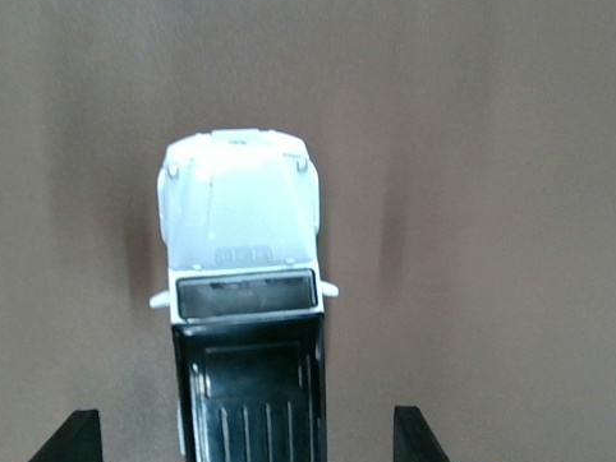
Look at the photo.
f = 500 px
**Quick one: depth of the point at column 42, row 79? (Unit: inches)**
About 6.3 inches from the camera.

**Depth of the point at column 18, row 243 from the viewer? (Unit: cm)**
It's roughly 16.9 centimeters from the lens.

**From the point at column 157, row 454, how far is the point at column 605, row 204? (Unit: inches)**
I get 8.1 inches.

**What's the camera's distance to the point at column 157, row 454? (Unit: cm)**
Approximately 19.4 centimeters.

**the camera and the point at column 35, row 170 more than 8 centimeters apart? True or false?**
True.

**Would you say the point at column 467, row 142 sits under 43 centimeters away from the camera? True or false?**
True.

